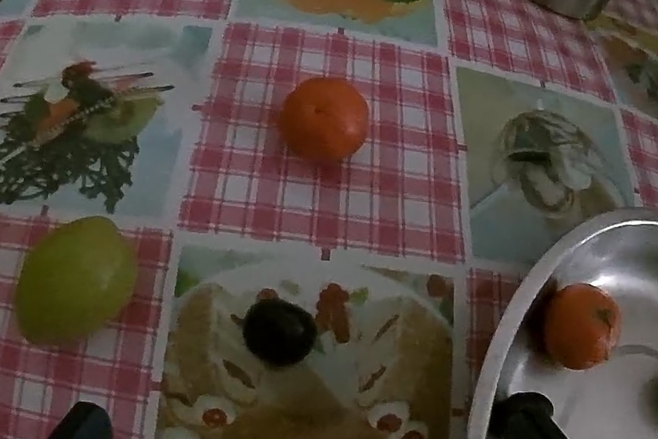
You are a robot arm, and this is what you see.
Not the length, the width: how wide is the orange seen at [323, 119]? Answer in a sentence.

The real width of the orange seen at [323, 119] is roughly 3.6 centimetres.

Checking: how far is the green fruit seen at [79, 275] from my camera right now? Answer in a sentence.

Measured from the camera, the green fruit seen at [79, 275] is 14.5 centimetres away.

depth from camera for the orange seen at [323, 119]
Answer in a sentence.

Measured from the camera, the orange seen at [323, 119] is 18.0 centimetres away.

